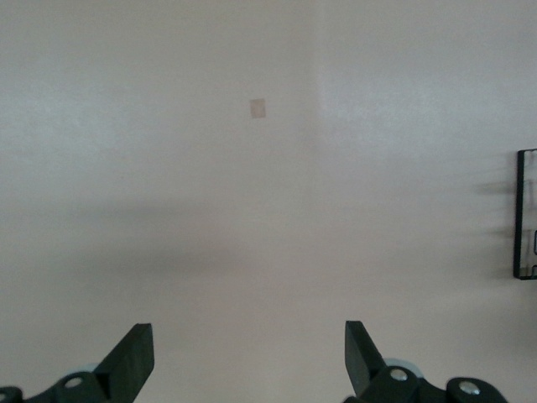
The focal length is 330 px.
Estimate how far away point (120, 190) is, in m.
0.54
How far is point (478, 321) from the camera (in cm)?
58.3
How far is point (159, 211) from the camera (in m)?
0.55
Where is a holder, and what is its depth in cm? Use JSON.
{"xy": [523, 215], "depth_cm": 55.5}
